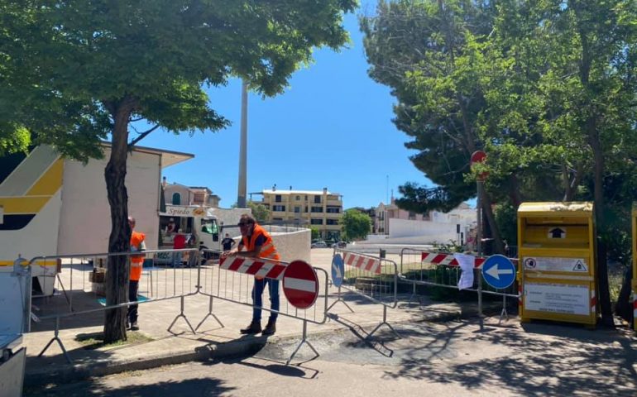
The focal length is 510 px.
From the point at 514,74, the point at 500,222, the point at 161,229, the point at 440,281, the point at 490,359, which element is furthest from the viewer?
the point at 161,229

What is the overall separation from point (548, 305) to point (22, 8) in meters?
9.23

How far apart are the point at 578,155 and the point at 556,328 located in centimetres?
322

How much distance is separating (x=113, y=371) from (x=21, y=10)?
424 cm

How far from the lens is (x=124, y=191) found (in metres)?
7.01

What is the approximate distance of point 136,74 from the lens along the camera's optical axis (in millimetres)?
5414

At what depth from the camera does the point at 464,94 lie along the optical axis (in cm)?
1133

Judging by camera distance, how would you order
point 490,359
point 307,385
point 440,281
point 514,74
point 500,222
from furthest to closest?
point 500,222 > point 440,281 > point 514,74 > point 490,359 > point 307,385

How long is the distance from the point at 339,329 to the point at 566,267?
430 centimetres

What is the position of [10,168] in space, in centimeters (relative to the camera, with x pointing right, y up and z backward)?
(-558, 55, -930)

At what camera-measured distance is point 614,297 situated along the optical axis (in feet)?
37.5

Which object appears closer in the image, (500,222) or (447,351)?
(447,351)

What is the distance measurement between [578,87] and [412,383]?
6.06 m

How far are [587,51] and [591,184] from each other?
7536 millimetres

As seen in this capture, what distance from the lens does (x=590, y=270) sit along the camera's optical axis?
9.04 metres

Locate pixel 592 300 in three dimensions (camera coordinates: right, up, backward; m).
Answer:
(4.79, -1.78, -8.97)

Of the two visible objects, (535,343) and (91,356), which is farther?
(535,343)

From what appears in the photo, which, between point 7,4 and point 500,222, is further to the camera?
point 500,222

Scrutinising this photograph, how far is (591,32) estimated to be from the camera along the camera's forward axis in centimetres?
856

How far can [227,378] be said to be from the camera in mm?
5941

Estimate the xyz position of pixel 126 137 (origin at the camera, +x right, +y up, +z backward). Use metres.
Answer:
(-2.63, 0.84, -7.06)

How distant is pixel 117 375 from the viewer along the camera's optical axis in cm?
595

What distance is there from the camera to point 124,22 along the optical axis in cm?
550
